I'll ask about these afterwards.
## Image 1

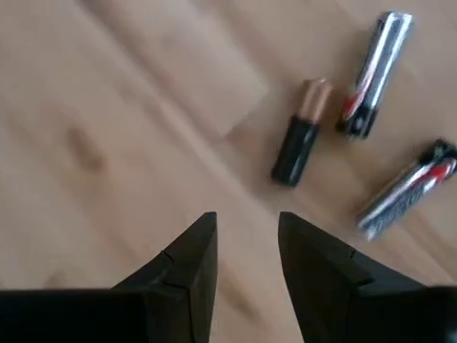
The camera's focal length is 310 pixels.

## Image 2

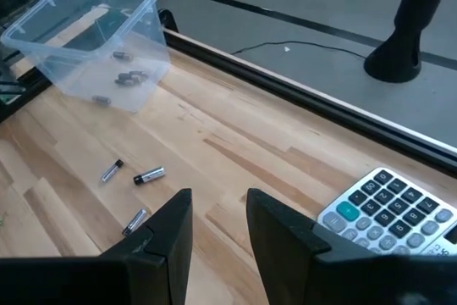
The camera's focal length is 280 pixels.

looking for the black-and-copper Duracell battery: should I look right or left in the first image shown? right
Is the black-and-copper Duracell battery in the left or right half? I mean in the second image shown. left
